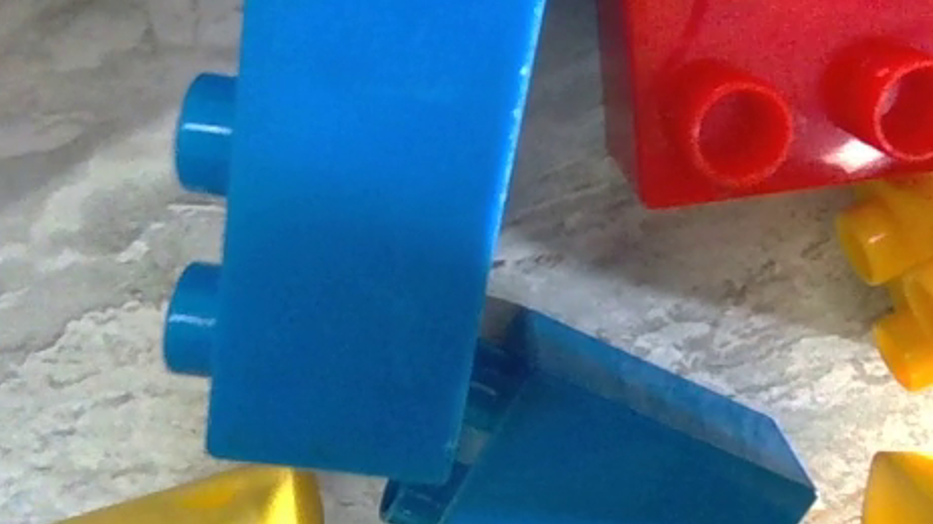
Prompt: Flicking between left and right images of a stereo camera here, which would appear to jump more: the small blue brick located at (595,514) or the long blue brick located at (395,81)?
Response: the long blue brick

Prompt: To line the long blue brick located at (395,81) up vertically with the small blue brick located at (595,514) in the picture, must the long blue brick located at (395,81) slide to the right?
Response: yes

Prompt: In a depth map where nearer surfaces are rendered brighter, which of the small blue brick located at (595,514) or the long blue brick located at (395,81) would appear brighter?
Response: the long blue brick

